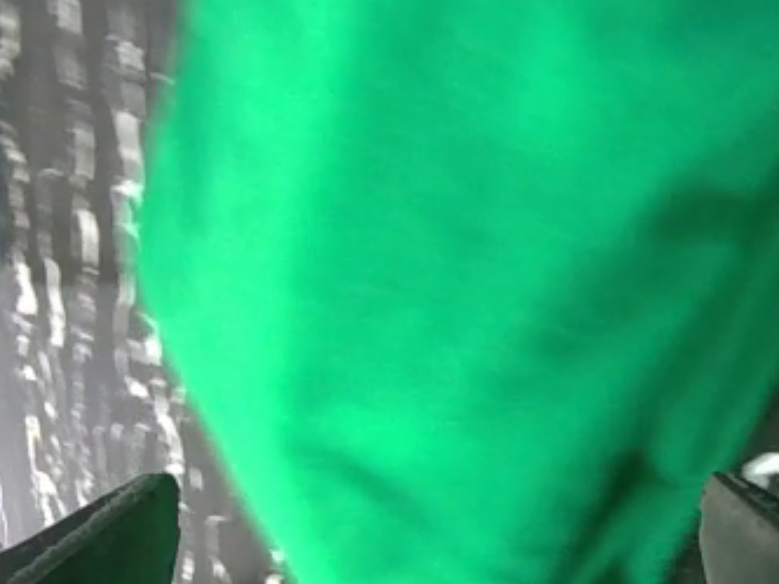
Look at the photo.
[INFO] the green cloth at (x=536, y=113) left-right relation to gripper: Right
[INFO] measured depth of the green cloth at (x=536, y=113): 15.1 cm
